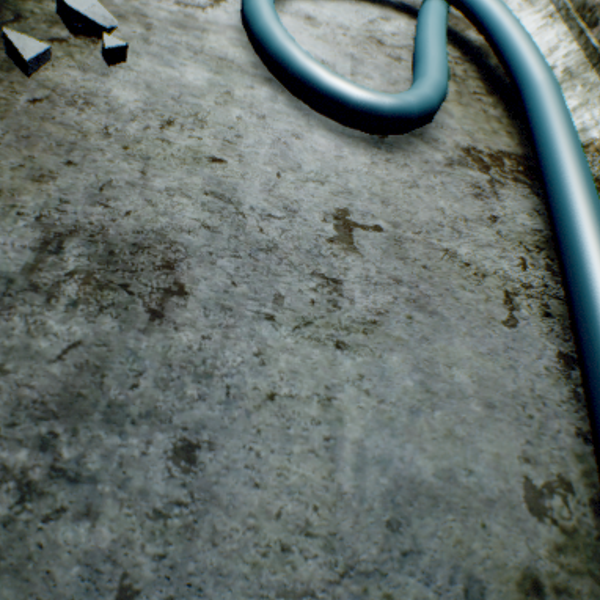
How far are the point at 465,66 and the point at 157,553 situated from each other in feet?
5.31

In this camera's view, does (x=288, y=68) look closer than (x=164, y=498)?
No

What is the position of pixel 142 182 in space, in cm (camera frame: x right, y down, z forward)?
(-30, -22, 92)

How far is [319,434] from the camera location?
2.40 feet

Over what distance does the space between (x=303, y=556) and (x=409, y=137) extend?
1008 mm

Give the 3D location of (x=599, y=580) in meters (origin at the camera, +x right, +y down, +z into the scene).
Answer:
(0.39, 0.37, 0.74)

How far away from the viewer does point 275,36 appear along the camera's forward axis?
1.21 m

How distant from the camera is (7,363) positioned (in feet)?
2.10

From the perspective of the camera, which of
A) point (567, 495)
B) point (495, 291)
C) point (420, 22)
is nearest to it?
point (567, 495)

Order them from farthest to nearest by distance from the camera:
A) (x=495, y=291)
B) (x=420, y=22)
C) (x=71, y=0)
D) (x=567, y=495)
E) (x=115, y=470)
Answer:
(x=420, y=22) > (x=71, y=0) > (x=495, y=291) > (x=567, y=495) > (x=115, y=470)

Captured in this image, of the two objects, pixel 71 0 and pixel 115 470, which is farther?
pixel 71 0

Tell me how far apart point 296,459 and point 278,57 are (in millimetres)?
948

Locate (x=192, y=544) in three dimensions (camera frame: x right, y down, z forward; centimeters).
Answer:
(-13, 29, 59)

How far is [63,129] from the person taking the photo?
0.94 meters

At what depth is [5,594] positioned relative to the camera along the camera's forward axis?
0.50 m

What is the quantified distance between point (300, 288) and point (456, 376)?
11.5 inches

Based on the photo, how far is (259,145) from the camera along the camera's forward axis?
109cm

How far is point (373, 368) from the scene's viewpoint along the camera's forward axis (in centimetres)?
83

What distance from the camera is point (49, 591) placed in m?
0.52

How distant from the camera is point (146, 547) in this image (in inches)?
22.6

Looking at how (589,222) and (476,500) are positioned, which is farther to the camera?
(589,222)

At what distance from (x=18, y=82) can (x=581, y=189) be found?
1194 millimetres

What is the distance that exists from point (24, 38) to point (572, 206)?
1190 millimetres
